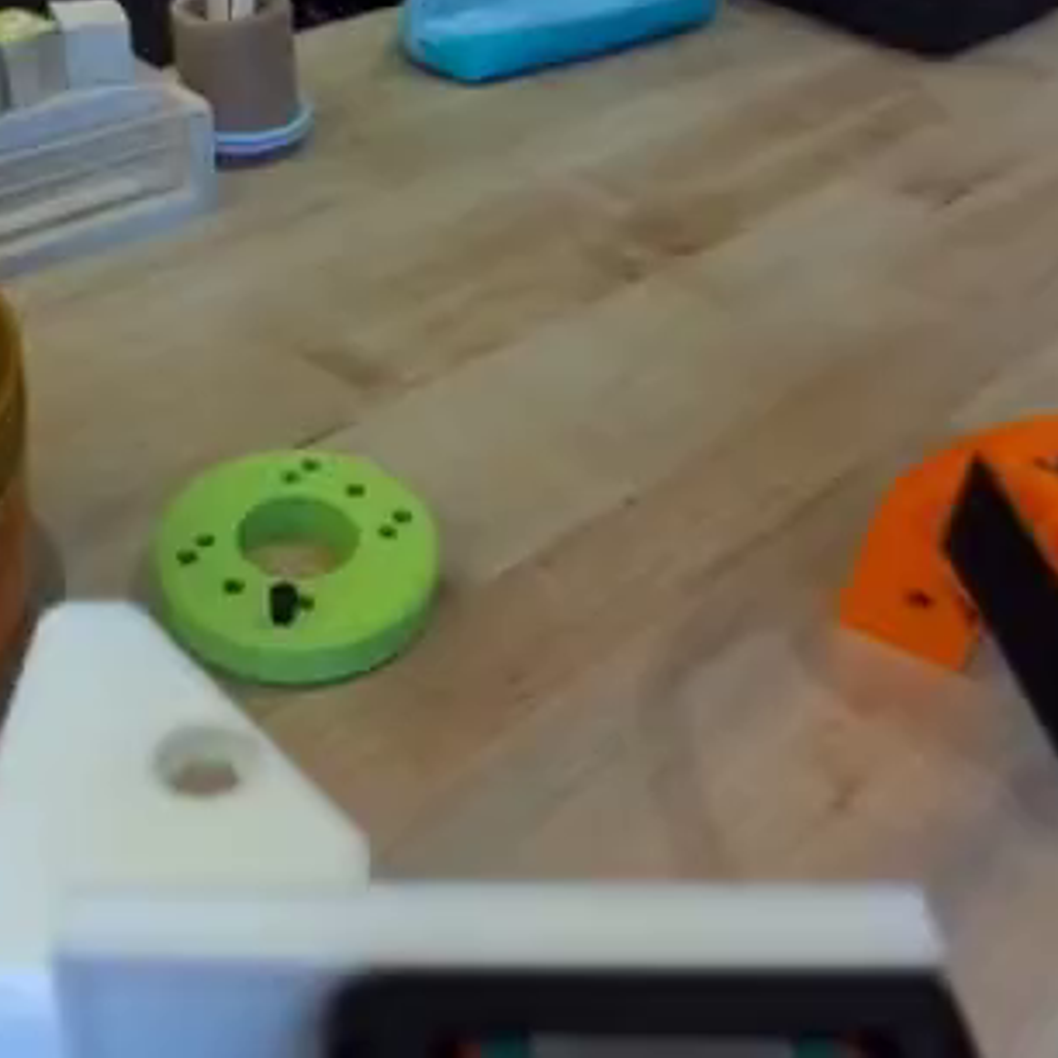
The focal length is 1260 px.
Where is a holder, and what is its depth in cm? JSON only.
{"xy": [236, 53], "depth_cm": 59.2}
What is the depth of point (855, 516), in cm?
43.3
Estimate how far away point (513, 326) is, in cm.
51.8
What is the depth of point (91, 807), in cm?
10.5
